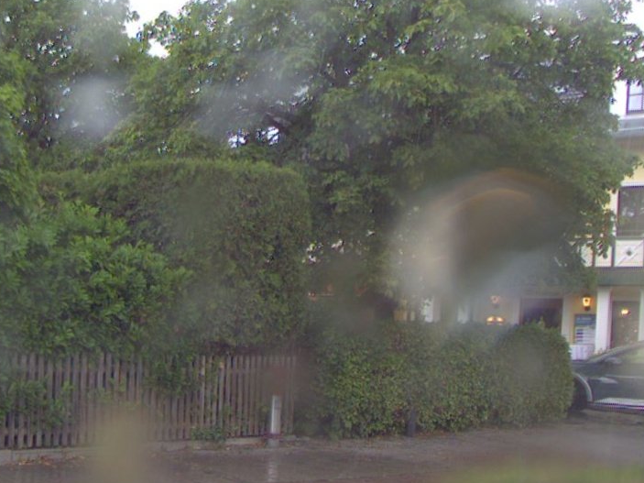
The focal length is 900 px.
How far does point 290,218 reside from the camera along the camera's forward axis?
11.5 metres

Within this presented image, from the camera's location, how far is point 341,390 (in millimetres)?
12323

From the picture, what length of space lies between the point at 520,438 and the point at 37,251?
25.3 feet

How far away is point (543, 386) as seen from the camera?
1609 cm

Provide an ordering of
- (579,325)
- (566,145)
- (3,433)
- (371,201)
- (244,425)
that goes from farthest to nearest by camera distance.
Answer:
(579,325) > (371,201) > (566,145) > (244,425) > (3,433)

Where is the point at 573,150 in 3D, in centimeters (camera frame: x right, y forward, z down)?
(358, 1450, -122)

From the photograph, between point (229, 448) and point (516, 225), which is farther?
point (516, 225)

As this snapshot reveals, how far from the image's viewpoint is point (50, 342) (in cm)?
913

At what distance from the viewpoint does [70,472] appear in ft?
29.4

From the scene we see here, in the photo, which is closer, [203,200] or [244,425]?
[203,200]

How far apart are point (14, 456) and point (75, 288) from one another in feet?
5.94

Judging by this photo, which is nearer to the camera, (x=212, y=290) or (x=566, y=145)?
(x=212, y=290)

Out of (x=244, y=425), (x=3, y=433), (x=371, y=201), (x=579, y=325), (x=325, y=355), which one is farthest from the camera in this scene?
(x=579, y=325)

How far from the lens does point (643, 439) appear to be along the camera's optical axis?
59.7ft

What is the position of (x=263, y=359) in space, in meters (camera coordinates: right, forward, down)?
(-0.75, 11.53, 1.45)

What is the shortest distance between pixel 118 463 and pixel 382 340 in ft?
15.3

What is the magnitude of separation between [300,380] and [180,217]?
3.19 metres

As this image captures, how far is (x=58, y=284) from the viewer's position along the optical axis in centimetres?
912

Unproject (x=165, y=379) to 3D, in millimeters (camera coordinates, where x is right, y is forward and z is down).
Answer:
(-1809, 10302, 1536)

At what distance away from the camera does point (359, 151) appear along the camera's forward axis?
1282 centimetres

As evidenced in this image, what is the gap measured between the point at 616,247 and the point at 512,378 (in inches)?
428

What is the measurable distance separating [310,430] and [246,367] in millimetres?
1563

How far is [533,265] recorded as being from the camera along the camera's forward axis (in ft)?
43.0
